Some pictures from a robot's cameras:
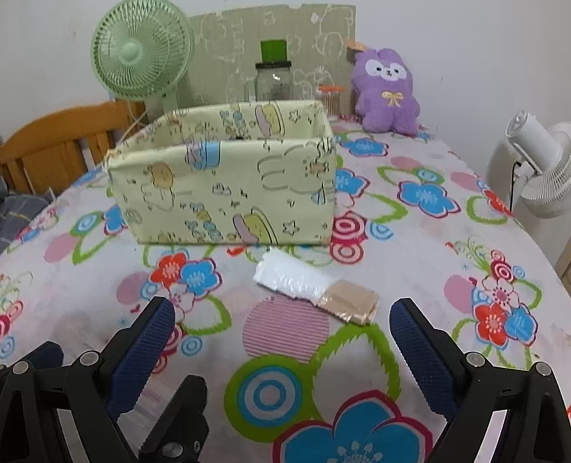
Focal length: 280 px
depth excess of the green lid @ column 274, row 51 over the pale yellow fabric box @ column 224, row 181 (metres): 0.239
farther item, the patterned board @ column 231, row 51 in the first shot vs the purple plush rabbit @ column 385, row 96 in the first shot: patterned board
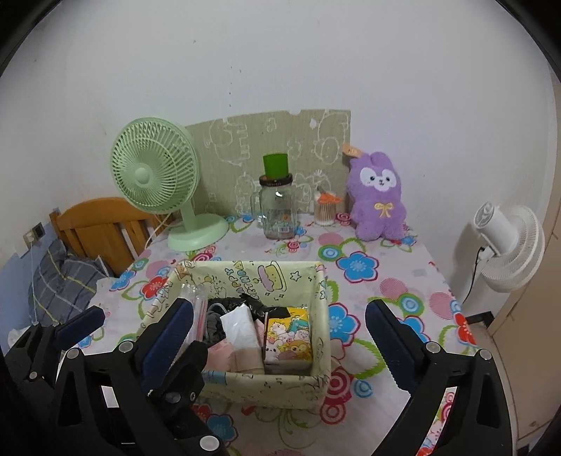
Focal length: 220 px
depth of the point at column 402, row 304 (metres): 0.296
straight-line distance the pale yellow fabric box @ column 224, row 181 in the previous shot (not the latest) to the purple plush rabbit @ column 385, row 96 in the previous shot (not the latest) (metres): 0.427
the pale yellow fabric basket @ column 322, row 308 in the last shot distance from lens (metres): 0.199
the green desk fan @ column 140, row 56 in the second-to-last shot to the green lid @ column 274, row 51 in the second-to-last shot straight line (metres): 0.250
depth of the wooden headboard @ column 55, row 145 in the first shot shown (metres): 0.675
